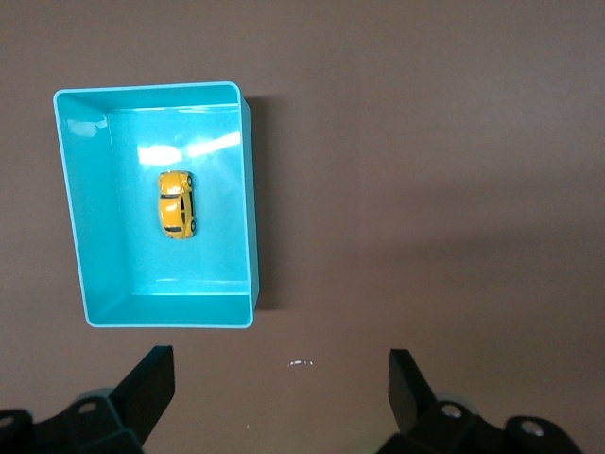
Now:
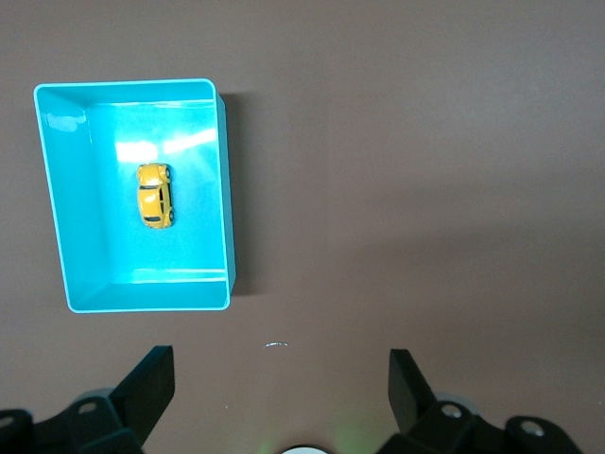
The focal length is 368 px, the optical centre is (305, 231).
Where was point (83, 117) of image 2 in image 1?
[104, 123]
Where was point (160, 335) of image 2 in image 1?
[181, 352]
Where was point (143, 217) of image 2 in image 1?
[163, 227]
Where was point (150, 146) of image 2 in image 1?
[173, 151]
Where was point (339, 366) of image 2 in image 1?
[368, 387]
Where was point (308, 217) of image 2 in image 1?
[337, 227]
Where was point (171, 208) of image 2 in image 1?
[193, 218]
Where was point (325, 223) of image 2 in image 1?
[355, 235]
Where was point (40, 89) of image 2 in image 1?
[60, 95]
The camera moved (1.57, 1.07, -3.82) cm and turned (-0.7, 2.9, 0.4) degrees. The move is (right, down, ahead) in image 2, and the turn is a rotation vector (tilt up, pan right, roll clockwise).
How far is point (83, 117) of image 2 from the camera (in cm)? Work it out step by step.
In image 1: (104, 123)
Lens distortion: small
Corrected for the turn = (104, 123) rotated by (0.7, -2.9, -0.4) degrees = (77, 116)
Shift in x = 77 - 83 = -6 px, too small to triangulate
Depth by eye ~ 57.1 cm
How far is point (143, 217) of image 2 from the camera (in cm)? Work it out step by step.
In image 1: (163, 227)
Lens distortion: small
Corrected for the turn = (163, 227) rotated by (0.7, -2.9, -0.4) degrees = (141, 223)
Shift in y = 223 - 217 = 6 px, too small to triangulate
Depth by eye ~ 57.7 cm
